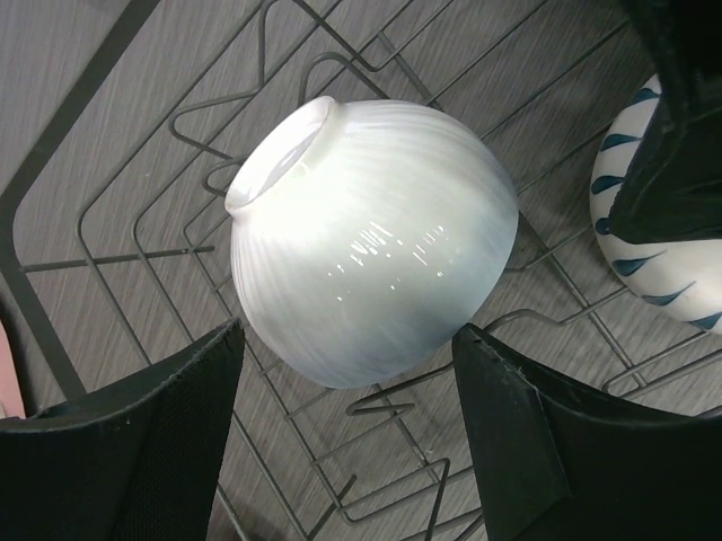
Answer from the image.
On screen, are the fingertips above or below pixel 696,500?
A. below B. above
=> B
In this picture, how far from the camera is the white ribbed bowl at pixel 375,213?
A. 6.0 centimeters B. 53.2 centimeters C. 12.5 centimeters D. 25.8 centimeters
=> C
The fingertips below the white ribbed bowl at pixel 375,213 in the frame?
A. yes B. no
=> A
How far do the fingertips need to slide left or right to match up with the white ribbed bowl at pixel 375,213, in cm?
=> right: 0.7 centimeters
